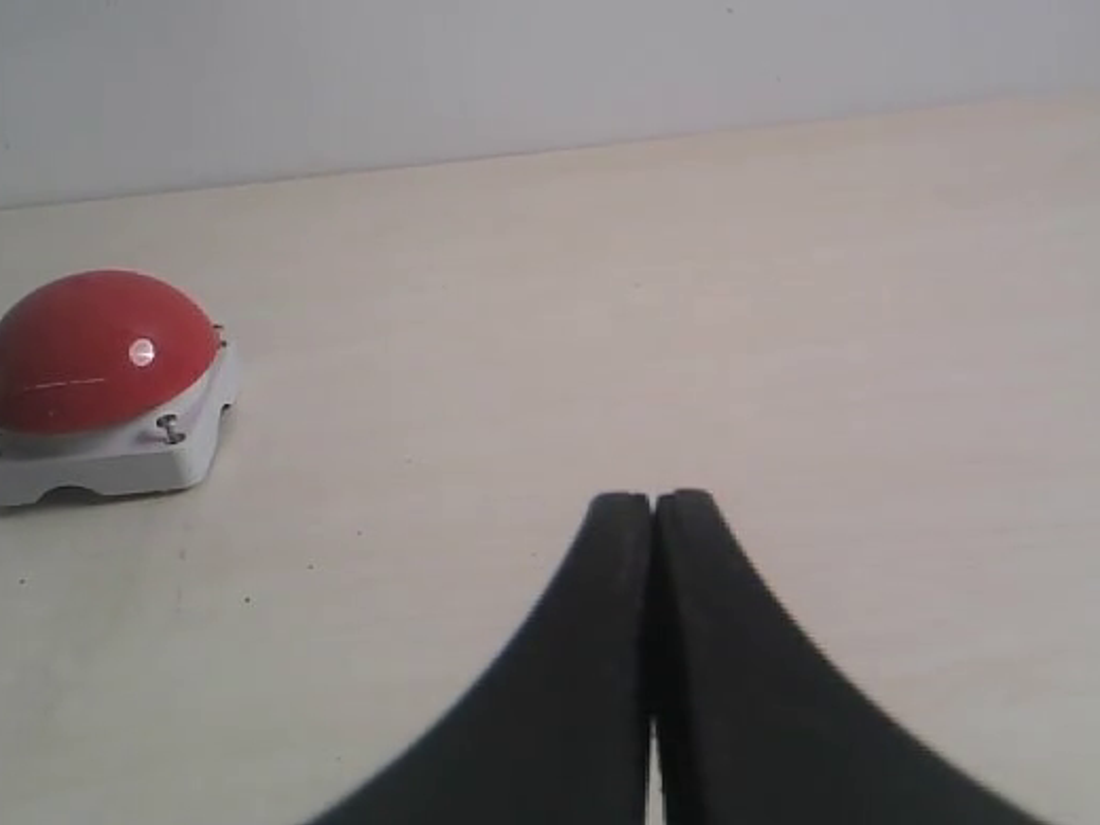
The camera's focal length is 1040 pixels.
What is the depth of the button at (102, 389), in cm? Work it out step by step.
Real size ≈ 9.3 cm
Opposite edges: (90, 271), (113, 496)
Size in pixels = √((113 - 90)² + (496 - 271)²) = 226 px
Distance = focal length × real size / size in pixels = 1040 × 9.3 / 226 = 42.8 cm
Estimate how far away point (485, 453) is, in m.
0.429
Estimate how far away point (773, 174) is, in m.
0.623
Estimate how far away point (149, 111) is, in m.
0.646
